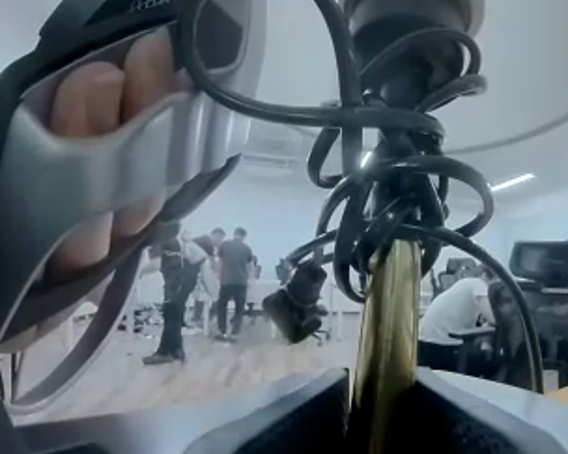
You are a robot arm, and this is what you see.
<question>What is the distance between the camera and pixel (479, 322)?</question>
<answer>Pixel (479, 322) has a depth from the camera of 117.5 centimetres.</answer>
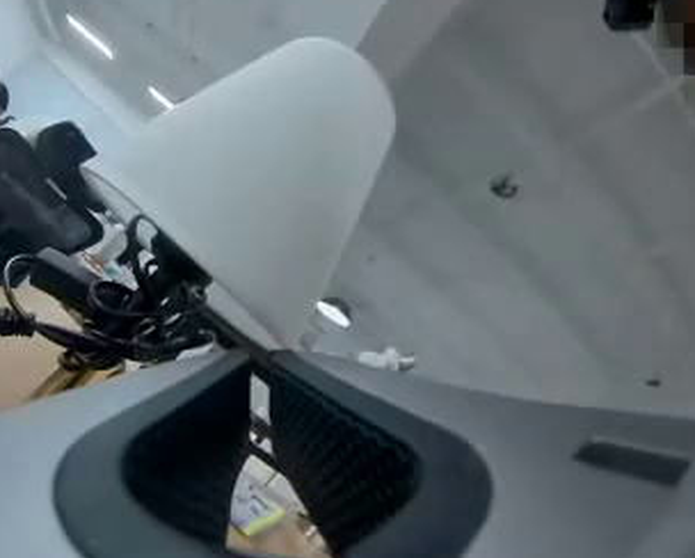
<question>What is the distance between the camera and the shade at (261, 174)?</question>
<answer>The shade at (261, 174) has a depth from the camera of 14.5 centimetres.</answer>
